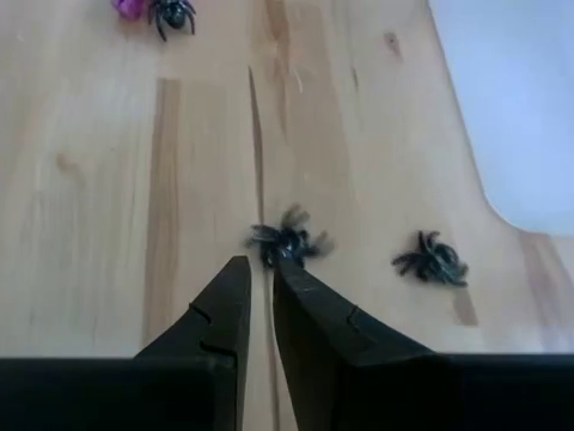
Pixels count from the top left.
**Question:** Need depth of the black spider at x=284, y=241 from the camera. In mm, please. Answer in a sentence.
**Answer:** The distance between the lens and the black spider at x=284, y=241 is 154 millimeters.

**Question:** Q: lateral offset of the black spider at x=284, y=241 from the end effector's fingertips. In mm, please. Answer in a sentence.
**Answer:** I need to move sideways to line up with the black spider at x=284, y=241, and the move is 11 millimeters right.

